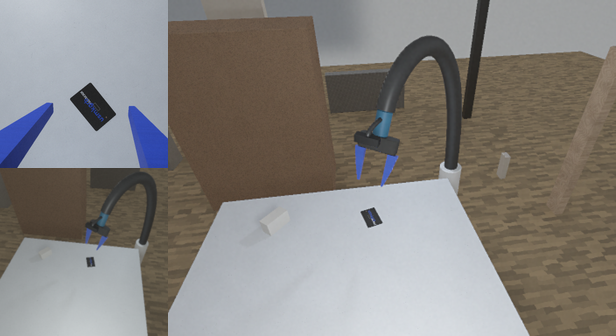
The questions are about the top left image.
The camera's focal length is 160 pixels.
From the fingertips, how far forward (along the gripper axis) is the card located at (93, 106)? 15.5 cm
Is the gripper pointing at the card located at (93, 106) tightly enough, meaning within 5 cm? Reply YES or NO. NO
